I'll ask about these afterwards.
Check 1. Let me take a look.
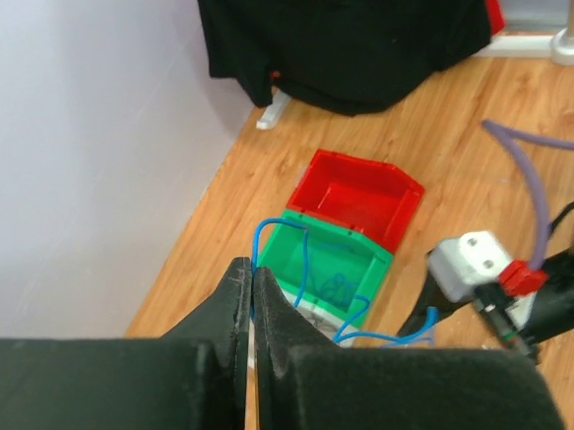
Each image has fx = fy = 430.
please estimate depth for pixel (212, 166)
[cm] about 89.8 cm
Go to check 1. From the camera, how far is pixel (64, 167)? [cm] about 63.3 cm
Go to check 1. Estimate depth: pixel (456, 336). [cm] about 59.7 cm
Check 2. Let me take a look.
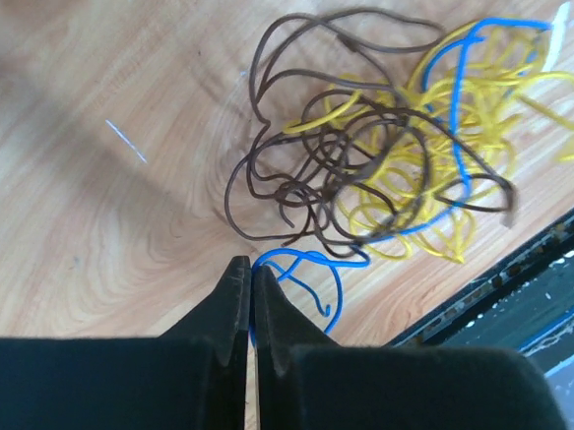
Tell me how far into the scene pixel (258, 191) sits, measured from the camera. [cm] about 19.7 cm
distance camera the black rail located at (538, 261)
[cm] about 30.2 cm
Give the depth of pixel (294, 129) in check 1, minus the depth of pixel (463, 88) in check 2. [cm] 67.9 cm
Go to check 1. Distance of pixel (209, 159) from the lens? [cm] about 88.6 cm
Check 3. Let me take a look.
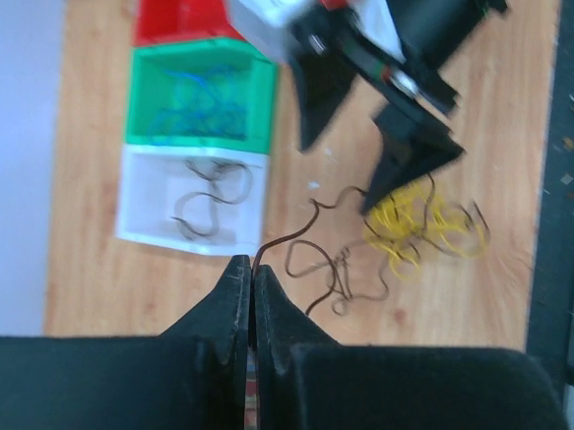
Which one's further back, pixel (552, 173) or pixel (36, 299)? pixel (36, 299)
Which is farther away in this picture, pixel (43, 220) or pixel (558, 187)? pixel (43, 220)
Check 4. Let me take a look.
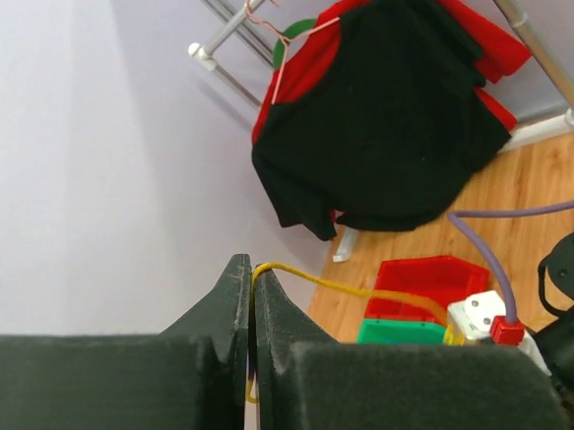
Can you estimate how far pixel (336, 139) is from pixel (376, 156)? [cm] about 8.7 cm
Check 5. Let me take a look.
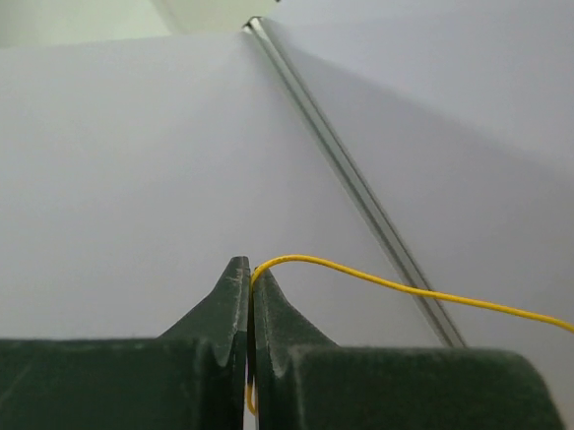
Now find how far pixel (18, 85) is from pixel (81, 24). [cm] about 125.6 cm
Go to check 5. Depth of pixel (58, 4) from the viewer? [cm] about 154.7 cm
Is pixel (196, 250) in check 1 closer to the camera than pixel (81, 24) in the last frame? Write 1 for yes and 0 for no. 1
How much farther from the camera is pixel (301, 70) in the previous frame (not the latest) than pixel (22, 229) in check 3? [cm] 13.4 cm
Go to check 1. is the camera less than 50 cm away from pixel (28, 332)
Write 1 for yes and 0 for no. 0
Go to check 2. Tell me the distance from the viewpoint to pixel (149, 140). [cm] about 16.9 cm
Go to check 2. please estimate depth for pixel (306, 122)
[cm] about 18.6 cm
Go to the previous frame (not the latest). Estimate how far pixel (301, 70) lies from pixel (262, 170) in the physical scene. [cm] about 20.3 cm
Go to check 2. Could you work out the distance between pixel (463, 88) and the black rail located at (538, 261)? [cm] about 16.5 cm
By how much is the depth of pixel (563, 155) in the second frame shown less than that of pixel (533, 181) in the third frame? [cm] 17.1 cm
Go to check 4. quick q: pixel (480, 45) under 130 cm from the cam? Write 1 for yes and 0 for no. 1
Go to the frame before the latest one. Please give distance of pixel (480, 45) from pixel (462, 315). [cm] about 59.5 cm
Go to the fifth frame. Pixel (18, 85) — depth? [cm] about 49.1 cm
